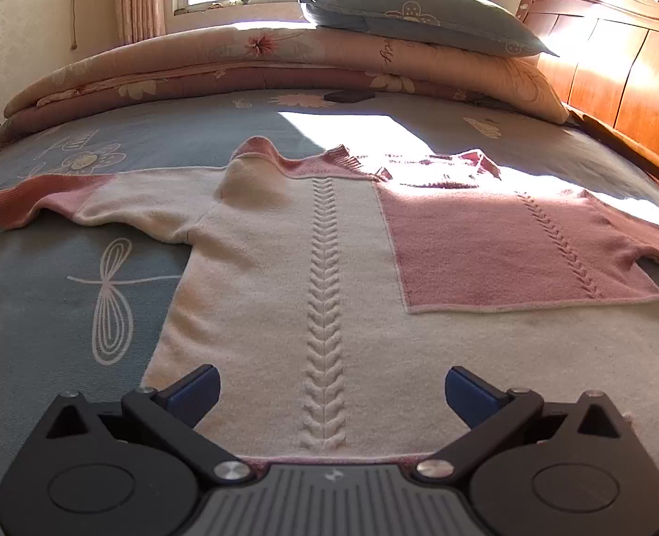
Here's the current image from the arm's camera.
the blue-grey bedspread located at column 49, row 308 or the point at column 70, row 134 farther away ... point at column 70, row 134
the pink chest panel located at column 499, row 251 distance from lens (centimeters) ... 27.4
direct distance the blue-grey bedspread located at column 49, row 308–the pink chest panel located at column 499, row 251 (centimeters) ... 38.2
sensor-to-point at column 461, row 247 distance (centimeters) ... 27.9
camera distance difference the point at column 67, row 109 vs the point at column 62, row 195 (centimeters) ... 46.4
the point at column 255, row 261 camera depth (centimeters) ... 25.7
